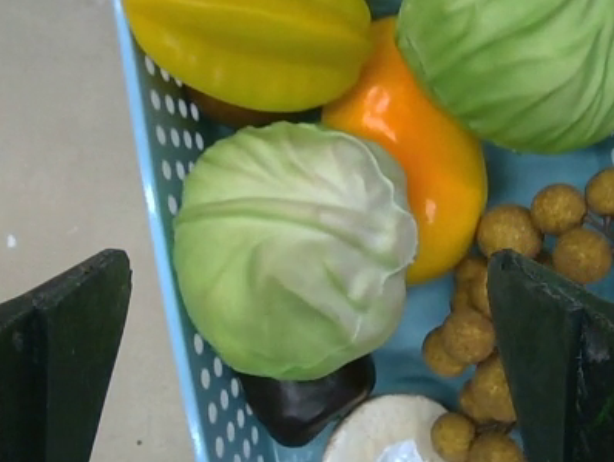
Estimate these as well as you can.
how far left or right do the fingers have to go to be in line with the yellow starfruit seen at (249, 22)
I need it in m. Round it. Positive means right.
-0.02
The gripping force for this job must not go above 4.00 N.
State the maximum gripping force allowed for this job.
The maximum gripping force allowed is 4.00 N.
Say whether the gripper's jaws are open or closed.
The gripper's jaws are open.
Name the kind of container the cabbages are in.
The cabbages are in a blue plastic basket with holes in its side.
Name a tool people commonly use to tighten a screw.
People commonly use a screwdriver to tighten a screw.
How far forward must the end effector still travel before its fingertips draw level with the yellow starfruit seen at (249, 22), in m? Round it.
0.11
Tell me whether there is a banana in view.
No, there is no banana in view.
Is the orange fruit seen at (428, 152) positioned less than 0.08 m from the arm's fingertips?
no
